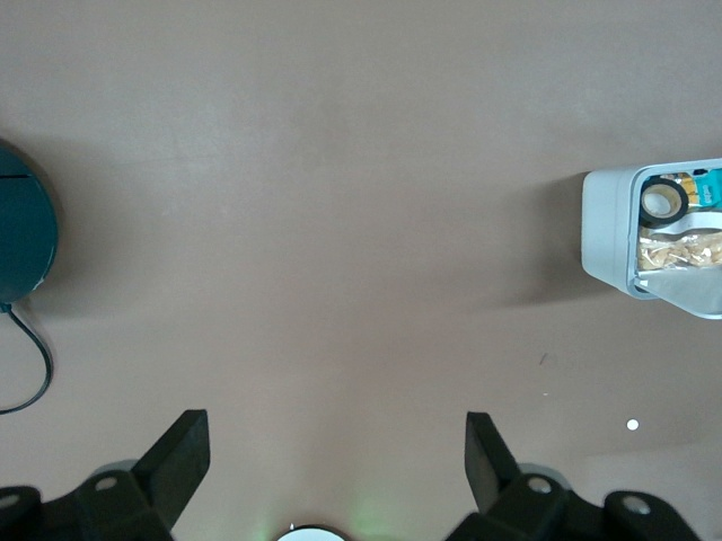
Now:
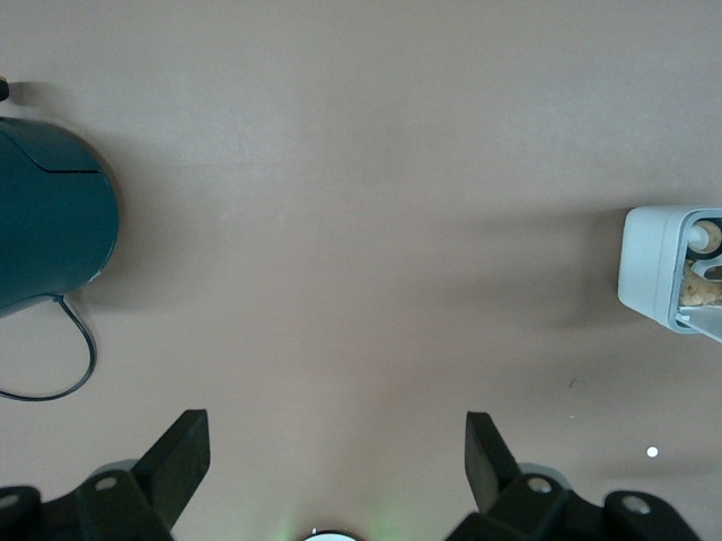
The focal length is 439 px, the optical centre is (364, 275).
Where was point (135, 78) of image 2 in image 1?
[58, 76]
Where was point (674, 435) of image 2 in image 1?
[653, 406]
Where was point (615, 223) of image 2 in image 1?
[573, 189]
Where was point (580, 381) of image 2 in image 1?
[551, 357]
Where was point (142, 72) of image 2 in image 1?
[64, 69]
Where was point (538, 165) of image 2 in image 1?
[486, 134]
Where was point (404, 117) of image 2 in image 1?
[340, 95]
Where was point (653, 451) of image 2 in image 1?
[634, 424]
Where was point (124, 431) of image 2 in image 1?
[90, 438]
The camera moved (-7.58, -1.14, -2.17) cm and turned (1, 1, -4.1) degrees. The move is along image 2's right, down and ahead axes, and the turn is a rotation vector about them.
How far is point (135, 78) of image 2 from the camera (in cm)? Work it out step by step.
Match in image 1: (58, 76)
Lens distortion: small
Corrected for the turn = (58, 76) rotated by (-1, -1, 4.1) degrees = (64, 61)
Parallax in x = 64 − 135 = -71 px
Pixels from centre = 64 − 364 = -300 px
Depth = (focal length × move right − pixels from centre × move ahead) ÷ parallax = (439 × (-7.58) − (-300) × (-2.17)) ÷ (-71) = (-3327.62 − 651) ÷ (-71) = -3978.62 ÷ (-71) = 56.0 cm
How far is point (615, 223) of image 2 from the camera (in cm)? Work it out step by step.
Match in image 1: (573, 189)
Lens distortion: small
Corrected for the turn = (573, 189) rotated by (-1, -1, 4.1) degrees = (568, 212)
Parallax in x = 568 − 615 = -47 px
Pixels from centre = 568 − 364 = 204 px
Depth = (focal length × move right − pixels from centre × move ahead) ÷ parallax = (439 × (-7.58) − 204 × (-2.17)) ÷ (-47) = (-3327.62 − (-442.68)) ÷ (-47) = -2884.94 ÷ (-47) = 61.4 cm
